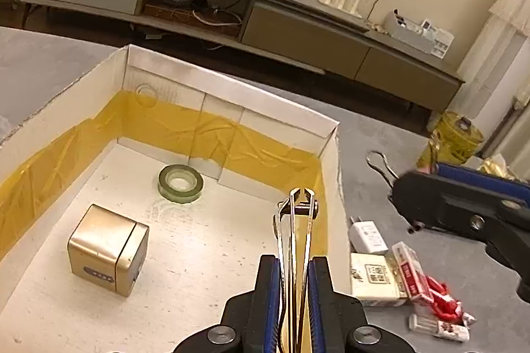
<question>How wide is the tape roll from the gripper's point of view?
Options: 0.180 m | 0.074 m | 0.116 m | 0.048 m</question>
<answer>0.048 m</answer>
